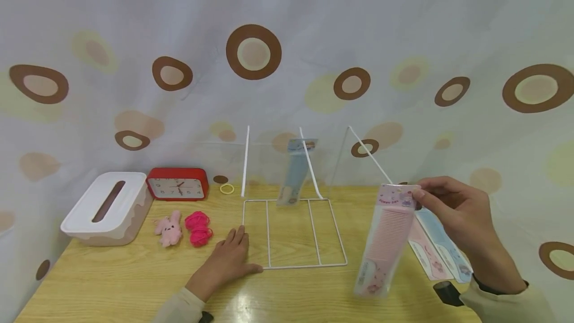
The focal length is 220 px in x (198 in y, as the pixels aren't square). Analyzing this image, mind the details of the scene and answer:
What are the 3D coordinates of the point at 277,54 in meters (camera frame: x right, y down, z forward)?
(-0.008, -0.219, 0.406)

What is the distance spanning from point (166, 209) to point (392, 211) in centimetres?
56.2

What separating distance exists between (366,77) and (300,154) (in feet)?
0.714

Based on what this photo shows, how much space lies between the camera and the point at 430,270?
52.4cm

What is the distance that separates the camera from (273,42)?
1.277 ft

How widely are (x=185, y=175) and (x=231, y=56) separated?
362mm

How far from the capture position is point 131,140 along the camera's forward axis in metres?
0.530

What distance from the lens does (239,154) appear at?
1.983 ft

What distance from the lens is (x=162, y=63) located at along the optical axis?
15.74 inches

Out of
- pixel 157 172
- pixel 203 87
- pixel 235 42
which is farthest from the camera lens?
pixel 157 172

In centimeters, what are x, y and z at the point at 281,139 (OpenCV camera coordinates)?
(0.1, -6.4, 56.1)

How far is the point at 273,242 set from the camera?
56.2 centimetres

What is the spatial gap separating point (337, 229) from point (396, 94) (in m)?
0.393

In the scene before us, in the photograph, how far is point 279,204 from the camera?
60.3cm

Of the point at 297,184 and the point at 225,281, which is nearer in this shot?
the point at 225,281

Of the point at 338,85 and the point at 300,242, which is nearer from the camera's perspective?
the point at 338,85

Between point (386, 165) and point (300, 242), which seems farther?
point (386, 165)

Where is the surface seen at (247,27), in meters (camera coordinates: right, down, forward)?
(-0.057, -0.248, 0.369)

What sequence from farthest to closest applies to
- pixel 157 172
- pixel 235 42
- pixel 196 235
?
pixel 157 172 > pixel 196 235 > pixel 235 42

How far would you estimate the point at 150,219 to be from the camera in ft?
1.923

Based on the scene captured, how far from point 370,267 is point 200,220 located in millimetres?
395

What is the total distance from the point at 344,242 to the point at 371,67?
468mm

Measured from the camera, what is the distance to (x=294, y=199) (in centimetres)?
58.2
